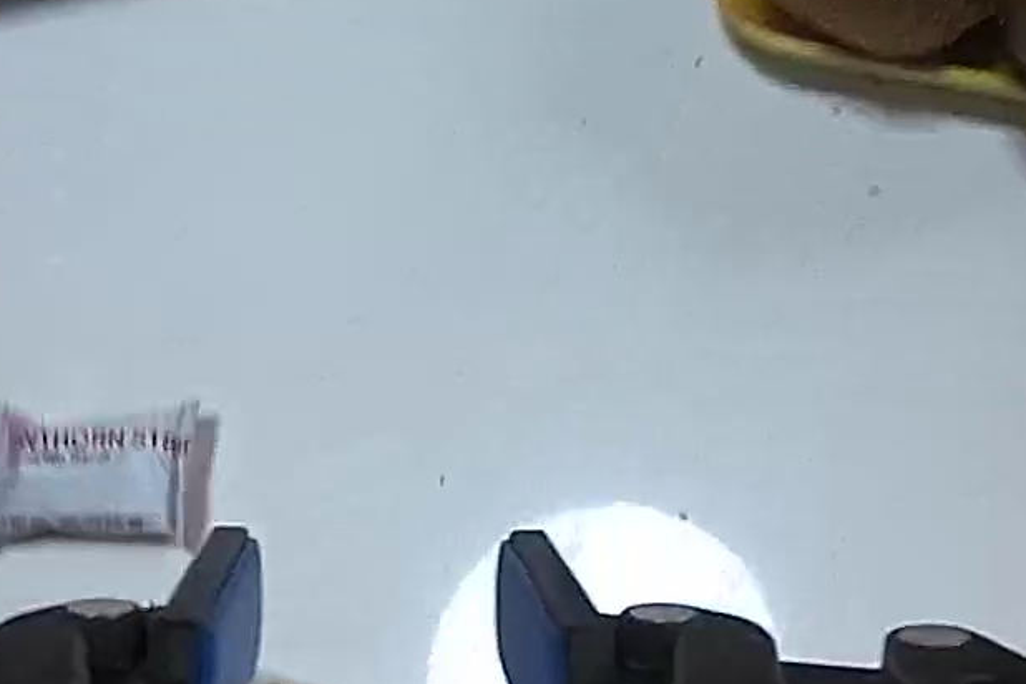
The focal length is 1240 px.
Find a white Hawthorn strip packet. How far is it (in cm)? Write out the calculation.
Pixel: (130, 480)
Edge pixels: (90, 418), (91, 536)
Size in the image = √((91 − 90)² + (536 − 418)²) = 118 px
Physical size ≈ 2.9 cm
Depth = focal length × physical size / size in the image = 1240 × 2.9 / 118 = 30.5 cm
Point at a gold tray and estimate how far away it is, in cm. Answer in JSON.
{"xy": [978, 75], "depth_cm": 26.6}
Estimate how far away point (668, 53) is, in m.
0.314
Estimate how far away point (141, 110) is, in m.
0.360
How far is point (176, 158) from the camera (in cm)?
34.7
